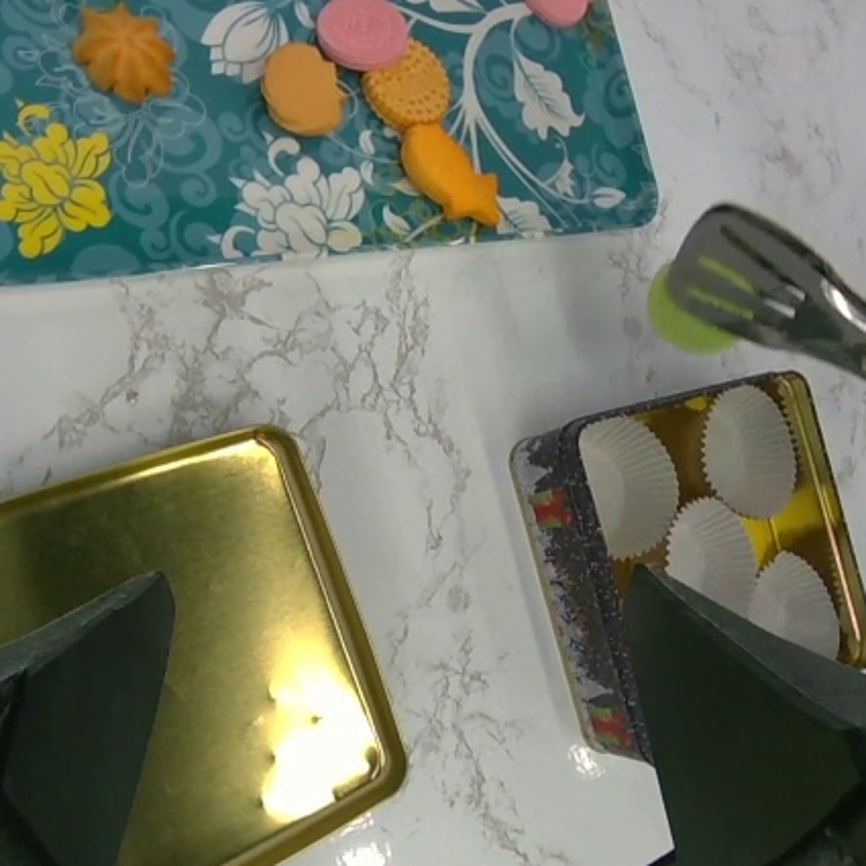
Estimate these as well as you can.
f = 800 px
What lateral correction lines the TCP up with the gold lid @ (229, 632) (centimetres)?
Left 7.2 cm
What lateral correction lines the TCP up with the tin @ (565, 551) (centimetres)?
Right 8.1 cm
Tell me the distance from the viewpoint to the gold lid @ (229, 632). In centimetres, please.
~34.0 cm
